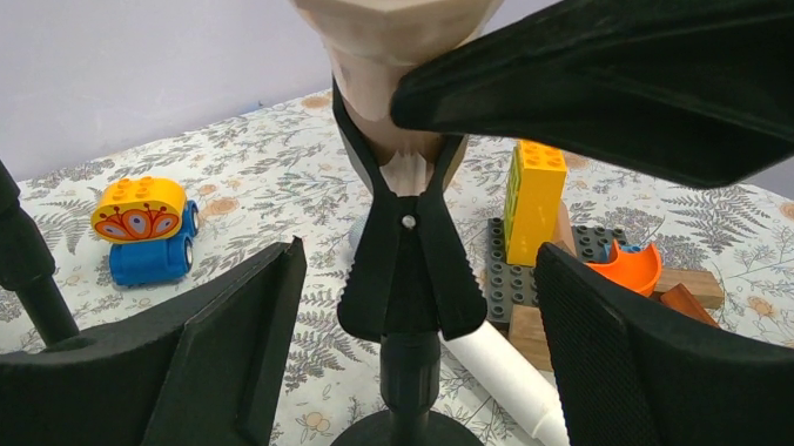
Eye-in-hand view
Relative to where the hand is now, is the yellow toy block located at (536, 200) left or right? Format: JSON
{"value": "right"}

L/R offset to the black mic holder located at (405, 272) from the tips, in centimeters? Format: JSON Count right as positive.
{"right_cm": -0.2}

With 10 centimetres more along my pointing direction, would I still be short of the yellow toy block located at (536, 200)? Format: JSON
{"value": true}

